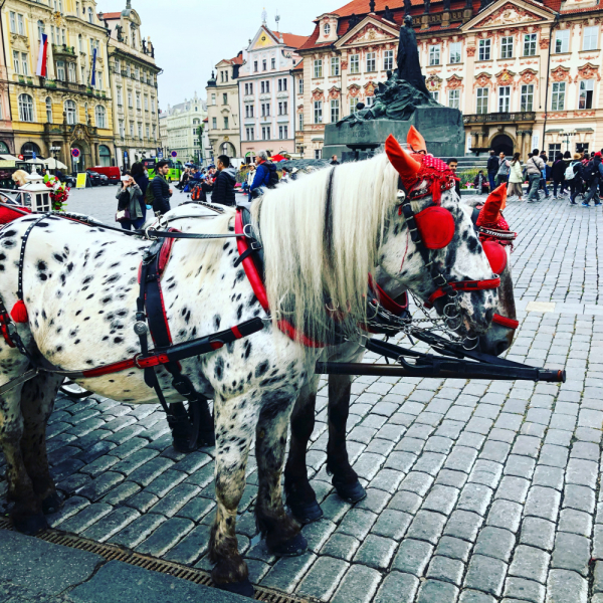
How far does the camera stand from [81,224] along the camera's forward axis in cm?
304

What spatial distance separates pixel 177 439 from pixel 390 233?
7.52 ft

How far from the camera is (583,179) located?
18.8m

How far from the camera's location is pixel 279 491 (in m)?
2.92

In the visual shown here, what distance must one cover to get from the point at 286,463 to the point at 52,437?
6.23 feet

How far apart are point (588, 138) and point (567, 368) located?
45365 millimetres

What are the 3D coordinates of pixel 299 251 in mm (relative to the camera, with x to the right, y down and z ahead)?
(-6, -198, 2326)

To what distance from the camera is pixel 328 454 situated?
11.1 ft

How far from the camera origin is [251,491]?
3422 mm

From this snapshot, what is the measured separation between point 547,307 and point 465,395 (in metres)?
3.10

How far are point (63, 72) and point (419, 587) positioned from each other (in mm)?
65901

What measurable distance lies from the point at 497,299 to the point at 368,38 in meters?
53.8

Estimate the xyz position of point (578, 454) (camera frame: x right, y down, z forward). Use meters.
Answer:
(1.77, 0.98, 3.74)

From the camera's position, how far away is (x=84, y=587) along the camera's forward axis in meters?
2.50

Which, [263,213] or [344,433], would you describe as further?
[344,433]

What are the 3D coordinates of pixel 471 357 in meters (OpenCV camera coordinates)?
(0.76, 0.25, 2.60)

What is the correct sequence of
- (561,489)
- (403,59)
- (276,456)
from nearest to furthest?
1. (276,456)
2. (561,489)
3. (403,59)

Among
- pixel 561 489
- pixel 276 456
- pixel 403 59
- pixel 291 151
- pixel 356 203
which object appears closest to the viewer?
pixel 356 203

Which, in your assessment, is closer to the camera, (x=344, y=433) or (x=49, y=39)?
(x=344, y=433)

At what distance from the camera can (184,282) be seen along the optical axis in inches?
97.7

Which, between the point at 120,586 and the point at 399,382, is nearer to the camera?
the point at 120,586

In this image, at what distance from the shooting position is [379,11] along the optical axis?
52.4 meters

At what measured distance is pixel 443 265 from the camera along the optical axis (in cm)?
229
